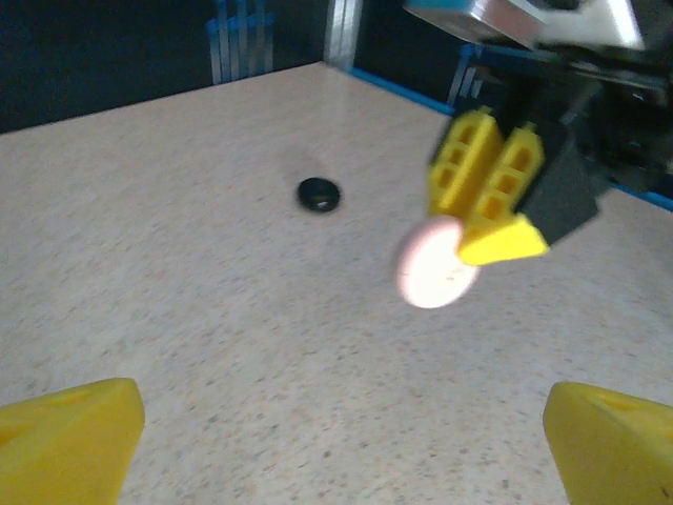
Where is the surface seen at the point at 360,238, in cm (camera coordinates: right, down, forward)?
(2.4, -1.4, 41.0)

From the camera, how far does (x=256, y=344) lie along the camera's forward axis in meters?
0.302

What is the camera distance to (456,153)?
207 millimetres

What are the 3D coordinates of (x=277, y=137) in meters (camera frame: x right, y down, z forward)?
(-0.080, -0.154, 0.549)

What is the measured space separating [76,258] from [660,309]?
531 millimetres

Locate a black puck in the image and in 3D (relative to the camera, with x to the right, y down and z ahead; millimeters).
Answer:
(319,195), at (-18, -59, 425)

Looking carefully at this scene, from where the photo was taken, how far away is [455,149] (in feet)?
0.672

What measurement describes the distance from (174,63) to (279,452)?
561 mm

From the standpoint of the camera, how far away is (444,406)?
283 mm

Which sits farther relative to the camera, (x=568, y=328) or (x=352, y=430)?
(x=568, y=328)

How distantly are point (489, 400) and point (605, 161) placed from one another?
0.182m

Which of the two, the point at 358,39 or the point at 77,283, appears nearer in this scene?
the point at 77,283

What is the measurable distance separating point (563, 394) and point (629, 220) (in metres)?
0.525

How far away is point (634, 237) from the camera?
1.554ft

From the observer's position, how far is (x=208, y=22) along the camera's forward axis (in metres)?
0.597

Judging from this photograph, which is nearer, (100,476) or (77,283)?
(100,476)

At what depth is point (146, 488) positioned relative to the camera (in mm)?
223

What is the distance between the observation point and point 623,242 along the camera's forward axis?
1.513 ft
